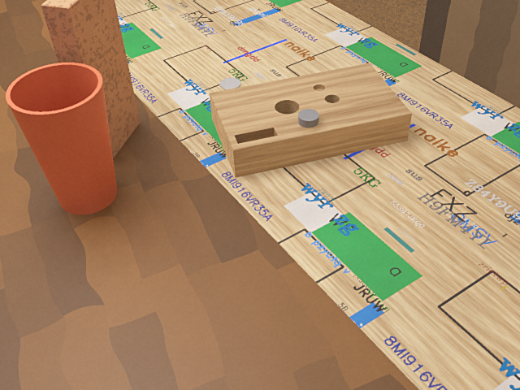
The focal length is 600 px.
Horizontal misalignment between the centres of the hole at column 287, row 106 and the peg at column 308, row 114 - 2.9cm
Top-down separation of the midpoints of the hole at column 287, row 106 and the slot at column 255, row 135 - 4.9cm
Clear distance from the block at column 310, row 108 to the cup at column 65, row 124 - 9.5cm
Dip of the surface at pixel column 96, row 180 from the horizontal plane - 84°
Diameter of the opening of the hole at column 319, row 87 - 1.1cm
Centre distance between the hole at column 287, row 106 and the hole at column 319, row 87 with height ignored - 4.3cm
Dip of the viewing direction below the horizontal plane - 43°
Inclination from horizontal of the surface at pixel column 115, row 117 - 90°
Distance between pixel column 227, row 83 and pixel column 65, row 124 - 23.5cm
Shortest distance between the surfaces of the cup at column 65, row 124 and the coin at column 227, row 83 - 16.2cm
